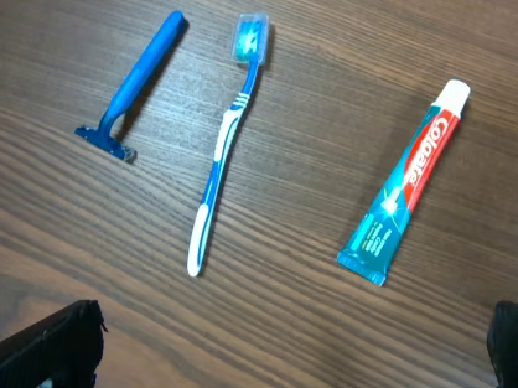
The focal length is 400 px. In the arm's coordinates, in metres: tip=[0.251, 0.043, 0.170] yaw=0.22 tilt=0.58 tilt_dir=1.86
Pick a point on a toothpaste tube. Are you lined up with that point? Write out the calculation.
Toothpaste tube: at (367, 252)
Where the gripper would land: (307, 260)
Gap right in the image ≈ 0.039 m
Gap up in the image ≈ 0.007 m
Image right, in the arm's axes = (cos(yaw), sin(yaw)) = (cos(0.22), sin(0.22)) = (0.976, 0.218)
Image up, in the arm's axes = (-sin(yaw), cos(yaw)) = (-0.218, 0.976)
Move = gap right × image right + gap up × image up = 0.039 × (0.976, 0.218) + 0.007 × (-0.218, 0.976) = (0.037, 0.015) m
Target = tip + move = (0.251, 0.043) + (0.037, 0.015) = (0.288, 0.058) m
Distance to move = √(0.037² + 0.015²) = 0.040 m
Lined up (within 0.02 m)? 0.040 ≥ 0.02, so no
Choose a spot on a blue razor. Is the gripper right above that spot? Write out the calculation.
Blue razor: at (94, 134)
Where the gripper would land: (307, 260)
Gap right in the image ≈ -0.148 m
Gap up in the image ≈ 0.085 m
Image right, in the arm's axes = (cos(yaw), sin(yaw)) = (cos(0.22), sin(0.22)) = (0.976, 0.218)
Image up, in the arm's axes = (-sin(yaw), cos(yaw)) = (-0.218, 0.976)
Move = gap right × image right + gap up × image up = -0.148 × (0.976, 0.218) + 0.085 × (-0.218, 0.976) = (-0.163, 0.051) m
Target = tip + move = (0.251, 0.043) + (-0.163, 0.051) = (0.088, 0.094) m
Distance to move = √((-0.163)² + 0.051²) = 0.171 m
Lined up (within 0.02 m)? 0.171 ≥ 0.02, so no
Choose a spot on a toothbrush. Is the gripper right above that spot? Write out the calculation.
Toothbrush: at (249, 47)
Where the gripper would land: (307, 260)
Gap right in the image ≈ -0.040 m
Gap up in the image ≈ 0.145 m
Image right, in the arm's axes = (cos(yaw), sin(yaw)) = (cos(0.22), sin(0.22)) = (0.976, 0.218)
Image up, in the arm's axes = (-sin(yaw), cos(yaw)) = (-0.218, 0.976)
Move = gap right × image right + gap up × image up = -0.040 × (0.976, 0.218) + 0.145 × (-0.218, 0.976) = (-0.071, 0.133) m
Target = tip + move = (0.251, 0.043) + (-0.071, 0.133) = (0.180, 0.176) m
Distance to move = √((-0.071)² + 0.133²) = 0.151 m
Lined up (within 0.02 m)? 0.151 ≥ 0.02, so no
